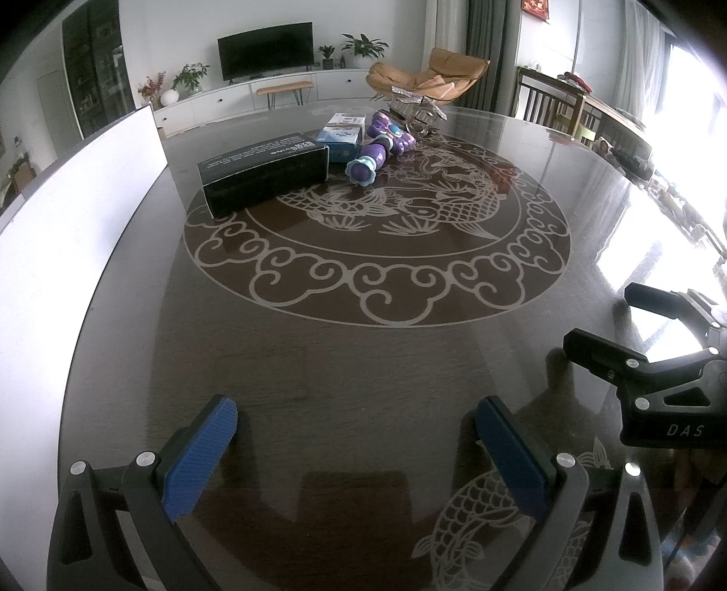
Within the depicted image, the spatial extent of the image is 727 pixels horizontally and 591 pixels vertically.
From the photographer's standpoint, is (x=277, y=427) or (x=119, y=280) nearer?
(x=277, y=427)

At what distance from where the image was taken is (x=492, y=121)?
0.429 metres

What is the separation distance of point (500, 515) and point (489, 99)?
271.9cm

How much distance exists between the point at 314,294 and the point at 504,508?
131 millimetres

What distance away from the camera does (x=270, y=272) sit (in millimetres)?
151

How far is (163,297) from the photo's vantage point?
0.140 meters

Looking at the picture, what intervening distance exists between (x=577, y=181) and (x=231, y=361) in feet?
1.433

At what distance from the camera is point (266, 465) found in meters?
0.088

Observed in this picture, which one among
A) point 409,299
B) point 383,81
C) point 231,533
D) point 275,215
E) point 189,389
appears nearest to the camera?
point 231,533

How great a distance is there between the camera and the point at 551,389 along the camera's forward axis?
10.8cm

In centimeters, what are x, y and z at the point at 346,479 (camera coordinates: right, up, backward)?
(-0.6, -6.6, -8.7)

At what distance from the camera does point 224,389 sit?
0.108 meters

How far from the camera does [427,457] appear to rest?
0.303ft

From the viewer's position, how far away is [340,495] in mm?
83

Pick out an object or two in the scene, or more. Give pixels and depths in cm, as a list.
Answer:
- black box (265, 174): 18.5 cm
- purple toy (383, 146): 22.2 cm
- dark desk (362, 357): 11.9 cm
- blue box (343, 135): 23.7 cm
- carp medallion (376, 237): 17.2 cm

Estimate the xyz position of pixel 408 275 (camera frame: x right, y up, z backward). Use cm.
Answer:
(2.4, 1.1, -15.1)

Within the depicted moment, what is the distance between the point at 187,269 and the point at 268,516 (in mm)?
147

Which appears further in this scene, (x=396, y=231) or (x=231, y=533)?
(x=396, y=231)
